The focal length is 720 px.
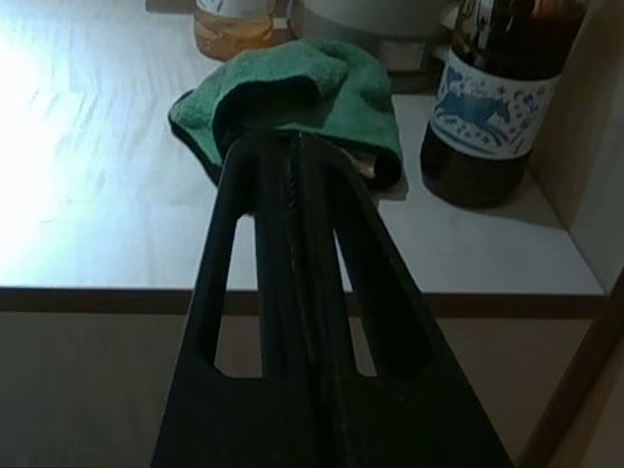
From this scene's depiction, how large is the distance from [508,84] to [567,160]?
0.076m

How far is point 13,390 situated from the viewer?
0.403 m

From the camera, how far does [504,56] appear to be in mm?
393

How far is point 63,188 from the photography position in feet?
1.378

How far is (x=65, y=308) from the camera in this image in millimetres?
369

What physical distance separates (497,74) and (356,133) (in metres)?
0.090

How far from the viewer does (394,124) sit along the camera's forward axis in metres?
0.482

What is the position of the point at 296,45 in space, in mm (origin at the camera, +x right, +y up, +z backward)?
(-11, 124, -465)

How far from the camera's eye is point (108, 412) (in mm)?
426

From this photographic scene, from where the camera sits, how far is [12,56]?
20.70 inches

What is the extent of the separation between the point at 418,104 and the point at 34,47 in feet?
0.996

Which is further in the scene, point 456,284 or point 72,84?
point 72,84

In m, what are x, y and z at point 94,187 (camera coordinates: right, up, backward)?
(-0.134, 0.029, -0.426)

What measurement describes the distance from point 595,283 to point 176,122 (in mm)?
273

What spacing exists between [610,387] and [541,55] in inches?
8.26

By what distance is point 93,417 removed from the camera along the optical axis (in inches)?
16.77

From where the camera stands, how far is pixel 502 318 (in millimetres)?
423

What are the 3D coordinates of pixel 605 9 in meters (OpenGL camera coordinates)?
(0.160, 0.124, -0.404)

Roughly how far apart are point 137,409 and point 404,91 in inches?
11.90
